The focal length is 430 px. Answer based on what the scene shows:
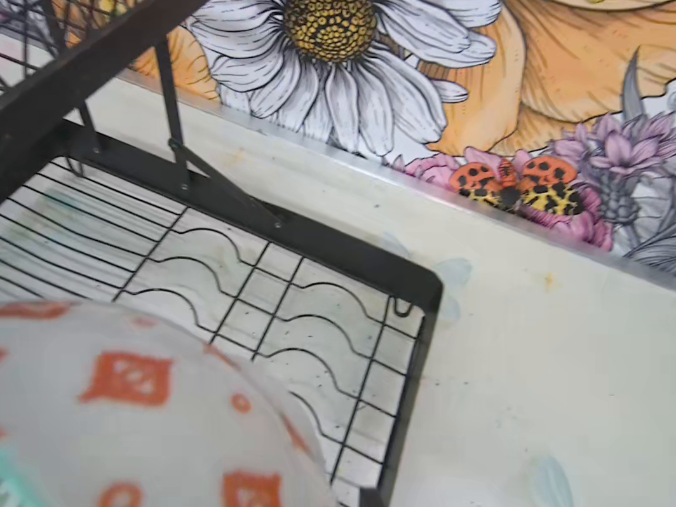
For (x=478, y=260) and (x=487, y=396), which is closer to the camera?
(x=487, y=396)

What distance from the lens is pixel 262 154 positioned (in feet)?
1.684

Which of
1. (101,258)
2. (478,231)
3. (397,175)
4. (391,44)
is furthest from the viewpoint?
(397,175)

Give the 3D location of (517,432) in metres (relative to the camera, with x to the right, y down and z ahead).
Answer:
(0.154, 0.145, 0.364)

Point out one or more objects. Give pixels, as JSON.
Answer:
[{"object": "bowl", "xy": [130, 460]}]

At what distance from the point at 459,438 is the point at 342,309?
141 millimetres

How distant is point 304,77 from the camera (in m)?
0.512

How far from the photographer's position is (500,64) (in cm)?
42.7

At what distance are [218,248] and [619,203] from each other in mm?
438

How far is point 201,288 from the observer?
0.376 meters

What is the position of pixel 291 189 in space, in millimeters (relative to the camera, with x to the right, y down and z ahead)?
(-53, -66, 485)

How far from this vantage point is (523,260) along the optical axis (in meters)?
0.477

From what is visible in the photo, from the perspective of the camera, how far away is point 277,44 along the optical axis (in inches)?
19.45

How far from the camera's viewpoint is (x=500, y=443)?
0.356 m

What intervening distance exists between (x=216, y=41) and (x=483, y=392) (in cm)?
47.3

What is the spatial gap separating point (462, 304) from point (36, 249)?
0.409 metres

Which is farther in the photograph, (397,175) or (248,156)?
(397,175)

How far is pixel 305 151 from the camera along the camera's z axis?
52.6 centimetres
